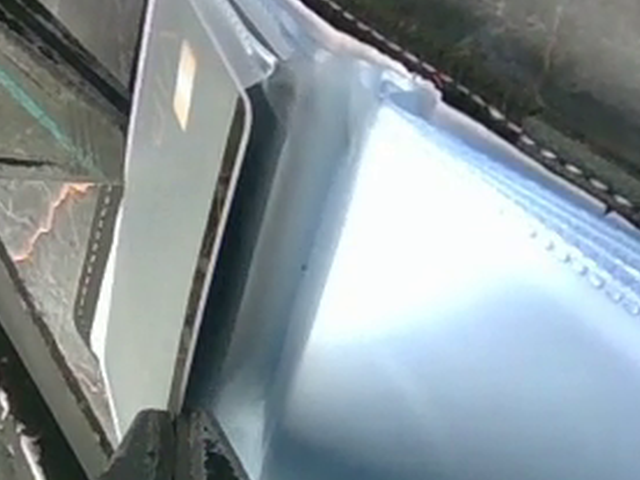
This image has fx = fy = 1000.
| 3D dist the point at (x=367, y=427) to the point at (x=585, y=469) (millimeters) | 33 |
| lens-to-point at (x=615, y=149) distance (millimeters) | 115 |
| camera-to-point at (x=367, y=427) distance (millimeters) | 132 |
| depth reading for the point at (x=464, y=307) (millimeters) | 121 |
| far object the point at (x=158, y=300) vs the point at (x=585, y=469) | point at (x=158, y=300) |
